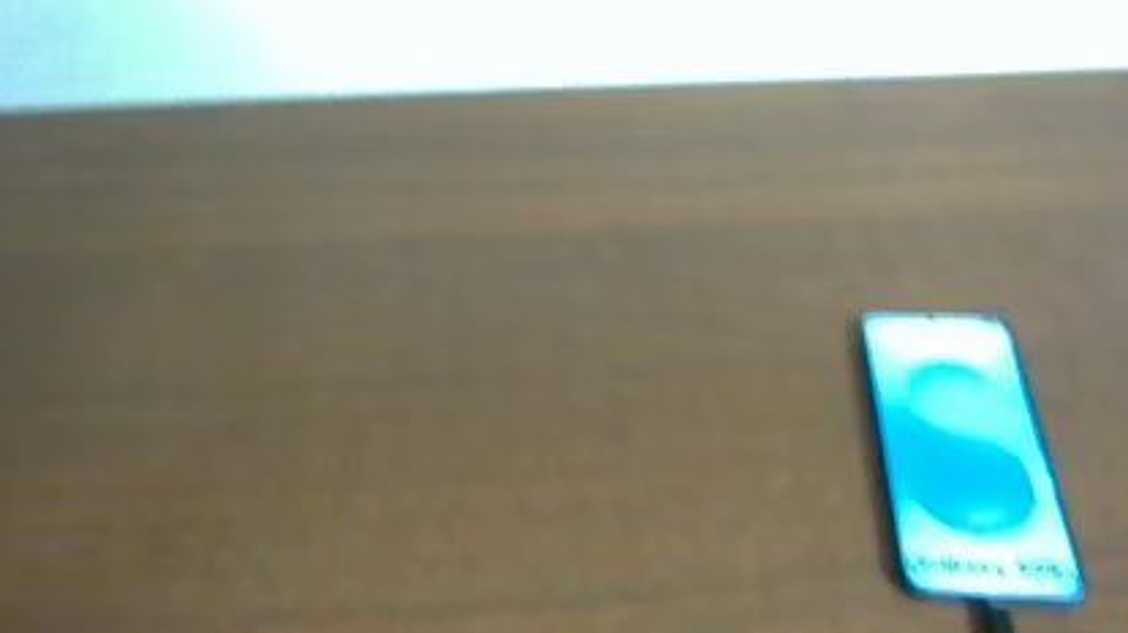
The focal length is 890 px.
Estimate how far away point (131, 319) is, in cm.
48.1
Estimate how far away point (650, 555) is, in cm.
39.0
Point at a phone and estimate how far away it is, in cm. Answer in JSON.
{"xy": [982, 544], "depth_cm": 38.1}
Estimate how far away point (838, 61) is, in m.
0.607
